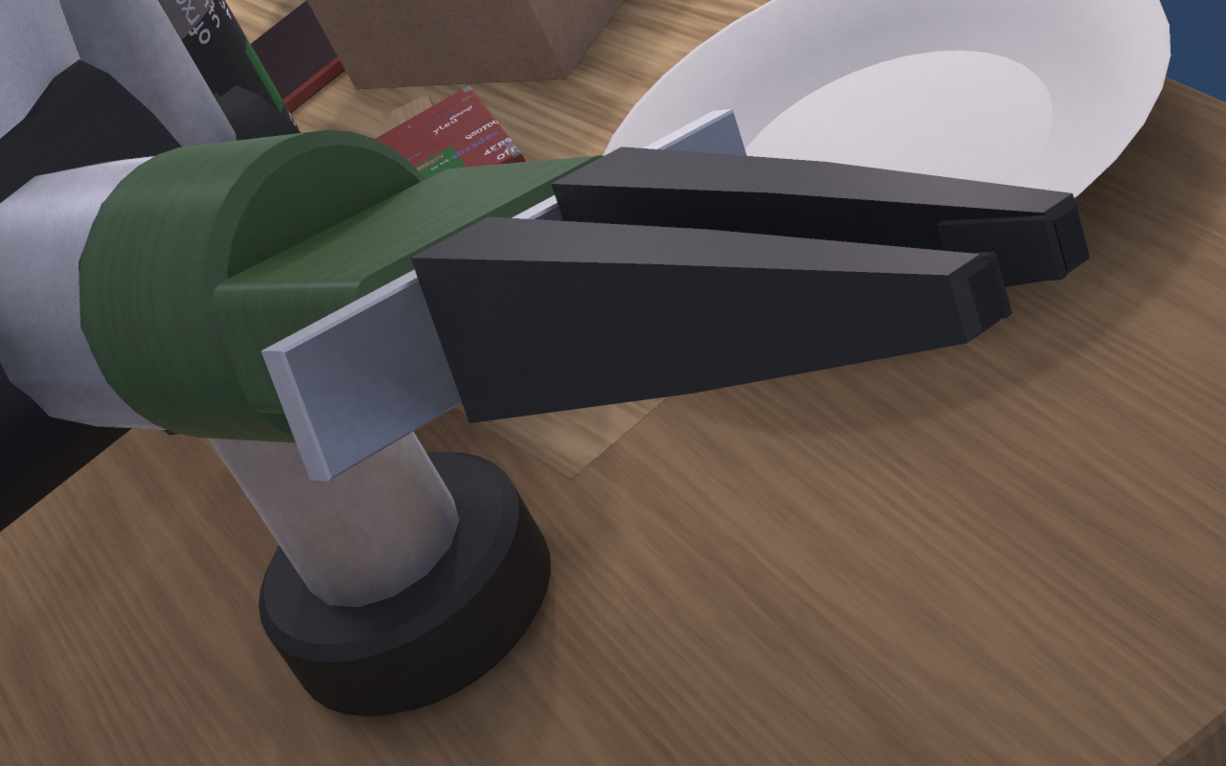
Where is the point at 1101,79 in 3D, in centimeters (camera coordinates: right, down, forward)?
(18.0, -11.2, 85.7)

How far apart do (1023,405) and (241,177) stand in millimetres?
397

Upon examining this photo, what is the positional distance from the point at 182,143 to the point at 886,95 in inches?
13.92

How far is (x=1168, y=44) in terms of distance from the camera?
83.6 centimetres

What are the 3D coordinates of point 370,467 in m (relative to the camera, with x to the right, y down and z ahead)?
(-0.076, 0.027, 0.729)

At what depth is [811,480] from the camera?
77.0cm

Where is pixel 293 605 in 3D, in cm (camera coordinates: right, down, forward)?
(-10.6, 7.4, 76.9)

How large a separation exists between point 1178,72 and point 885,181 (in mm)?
2051

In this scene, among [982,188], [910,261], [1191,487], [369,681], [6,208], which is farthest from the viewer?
[369,681]

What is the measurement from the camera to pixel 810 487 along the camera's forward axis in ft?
2.517

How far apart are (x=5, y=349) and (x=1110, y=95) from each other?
48.7 centimetres

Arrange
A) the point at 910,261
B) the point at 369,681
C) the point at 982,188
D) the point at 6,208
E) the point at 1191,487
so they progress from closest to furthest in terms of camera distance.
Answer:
the point at 910,261, the point at 982,188, the point at 6,208, the point at 1191,487, the point at 369,681

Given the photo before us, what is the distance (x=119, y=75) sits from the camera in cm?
63.7

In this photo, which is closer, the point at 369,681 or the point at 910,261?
the point at 910,261

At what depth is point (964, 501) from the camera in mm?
734

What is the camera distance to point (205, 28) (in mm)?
918

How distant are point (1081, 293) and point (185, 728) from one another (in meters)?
0.341

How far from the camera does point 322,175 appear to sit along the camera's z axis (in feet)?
1.397

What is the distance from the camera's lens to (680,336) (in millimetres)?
337

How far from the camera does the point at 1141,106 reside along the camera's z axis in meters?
0.815

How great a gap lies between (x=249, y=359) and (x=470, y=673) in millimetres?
363

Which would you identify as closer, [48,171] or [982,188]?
[982,188]
